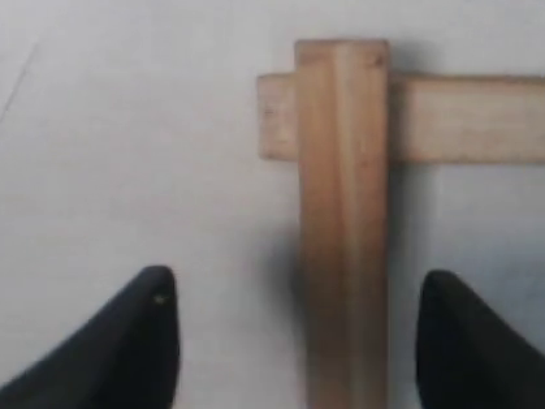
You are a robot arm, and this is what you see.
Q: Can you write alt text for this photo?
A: Two wooden sticks lie crossed on a pale surface, with dark gripper fingertips on either side.
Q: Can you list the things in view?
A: Two wooden sticks, two dark gripper fingers, a pale surface
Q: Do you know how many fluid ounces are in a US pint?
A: 16 fluid ounces
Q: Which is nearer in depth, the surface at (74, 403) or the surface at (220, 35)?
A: Should be the surface at (74, 403).
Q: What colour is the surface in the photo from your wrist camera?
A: The surface is a pale greyish white.
